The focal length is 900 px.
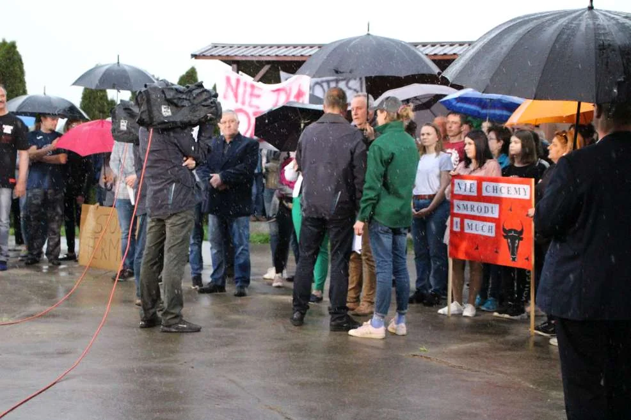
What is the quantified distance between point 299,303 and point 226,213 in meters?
2.14

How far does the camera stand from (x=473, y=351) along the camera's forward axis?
7.16 metres

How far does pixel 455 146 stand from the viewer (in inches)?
396

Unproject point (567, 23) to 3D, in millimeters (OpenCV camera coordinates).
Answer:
(1474, -1090, 5258)

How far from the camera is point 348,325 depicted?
309 inches

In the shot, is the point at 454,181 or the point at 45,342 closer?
the point at 45,342

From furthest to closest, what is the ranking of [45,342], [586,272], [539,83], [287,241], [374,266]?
[287,241]
[374,266]
[45,342]
[539,83]
[586,272]

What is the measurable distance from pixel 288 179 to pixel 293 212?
38 cm

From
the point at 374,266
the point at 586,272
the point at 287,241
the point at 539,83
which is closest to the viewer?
the point at 586,272

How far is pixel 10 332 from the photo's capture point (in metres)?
7.43

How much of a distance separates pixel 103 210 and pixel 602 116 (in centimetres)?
832

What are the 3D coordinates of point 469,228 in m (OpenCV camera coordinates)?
(1.50, 0.18, 8.77)

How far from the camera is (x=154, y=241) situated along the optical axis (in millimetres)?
7668

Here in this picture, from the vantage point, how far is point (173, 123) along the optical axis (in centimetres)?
746

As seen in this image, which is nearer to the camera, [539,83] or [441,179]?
[539,83]

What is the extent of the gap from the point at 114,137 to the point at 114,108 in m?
0.28

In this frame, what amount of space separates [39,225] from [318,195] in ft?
18.1

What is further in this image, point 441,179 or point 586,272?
point 441,179

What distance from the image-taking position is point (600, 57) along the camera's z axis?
16.1 feet

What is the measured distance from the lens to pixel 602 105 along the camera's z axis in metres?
4.32

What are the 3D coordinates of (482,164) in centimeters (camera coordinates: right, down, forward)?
(167, -46, 901)

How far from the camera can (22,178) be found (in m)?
11.2

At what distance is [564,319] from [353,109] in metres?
4.70
